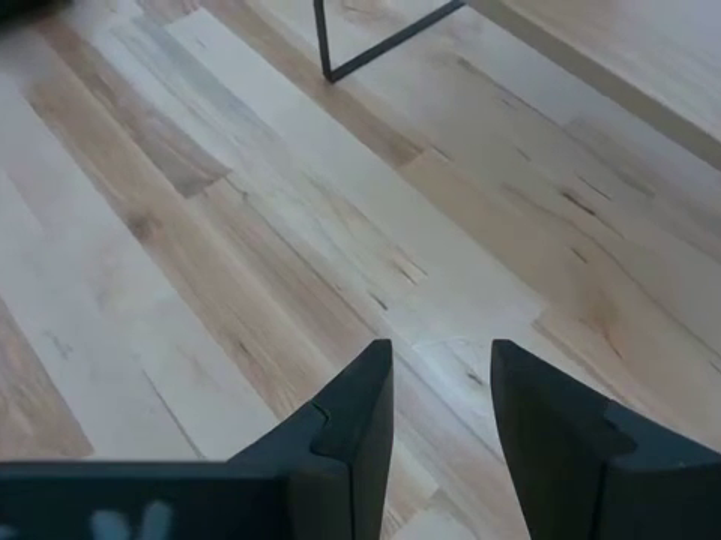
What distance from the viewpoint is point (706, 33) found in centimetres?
21.4

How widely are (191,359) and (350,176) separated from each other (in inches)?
6.70

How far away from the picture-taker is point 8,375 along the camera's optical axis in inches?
12.12

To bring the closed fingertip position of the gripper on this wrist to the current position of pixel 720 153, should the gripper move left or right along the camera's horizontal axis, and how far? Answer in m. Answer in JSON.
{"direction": "right", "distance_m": 0.128}

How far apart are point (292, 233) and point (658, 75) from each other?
0.776 feet

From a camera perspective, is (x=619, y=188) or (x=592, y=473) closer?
(x=592, y=473)

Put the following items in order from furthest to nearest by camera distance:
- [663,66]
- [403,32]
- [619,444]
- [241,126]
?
[403,32] > [241,126] > [663,66] > [619,444]

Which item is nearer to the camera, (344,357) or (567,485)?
(567,485)

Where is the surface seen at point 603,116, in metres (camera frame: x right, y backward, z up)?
(0.200, -0.388, 0.127)

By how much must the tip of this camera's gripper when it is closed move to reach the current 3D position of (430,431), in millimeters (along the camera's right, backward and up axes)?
(22, -171, -74)

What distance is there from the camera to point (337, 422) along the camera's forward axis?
6.8 centimetres

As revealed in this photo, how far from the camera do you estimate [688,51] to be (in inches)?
8.23

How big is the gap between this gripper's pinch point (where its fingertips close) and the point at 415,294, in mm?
214

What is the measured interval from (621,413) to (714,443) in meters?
0.273

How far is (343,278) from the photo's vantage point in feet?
1.078

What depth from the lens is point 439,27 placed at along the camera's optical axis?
0.445 meters

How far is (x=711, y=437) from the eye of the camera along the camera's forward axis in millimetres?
268

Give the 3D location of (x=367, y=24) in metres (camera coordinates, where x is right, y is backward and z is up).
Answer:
(0.007, -0.451, 0.227)

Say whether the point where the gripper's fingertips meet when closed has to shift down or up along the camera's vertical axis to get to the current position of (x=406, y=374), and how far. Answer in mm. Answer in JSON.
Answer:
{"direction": "down", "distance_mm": 45}

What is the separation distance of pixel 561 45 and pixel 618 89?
1.31 inches

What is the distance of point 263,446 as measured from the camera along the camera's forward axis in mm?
63

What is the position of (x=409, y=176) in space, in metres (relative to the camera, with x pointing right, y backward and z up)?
(0.037, -0.366, 0.071)

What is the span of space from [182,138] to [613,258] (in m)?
0.336

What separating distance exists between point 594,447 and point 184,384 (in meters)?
0.281

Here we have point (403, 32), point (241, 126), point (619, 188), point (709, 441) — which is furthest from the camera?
point (403, 32)

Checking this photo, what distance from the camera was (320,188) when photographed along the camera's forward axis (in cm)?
36.4

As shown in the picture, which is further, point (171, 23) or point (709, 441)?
point (171, 23)
